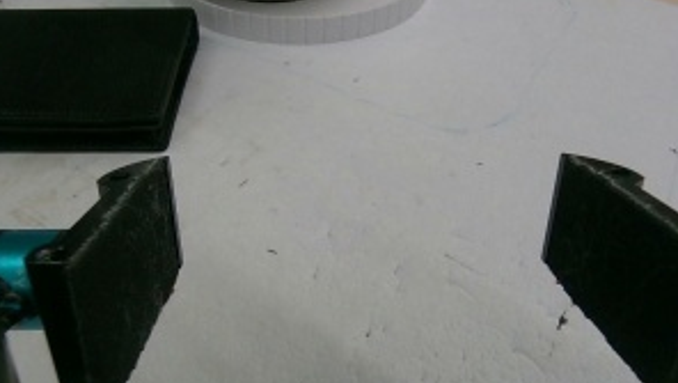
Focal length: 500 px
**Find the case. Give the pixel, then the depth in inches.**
[10, 76], 8.5 inches

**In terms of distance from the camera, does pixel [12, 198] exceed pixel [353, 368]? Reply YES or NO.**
YES.

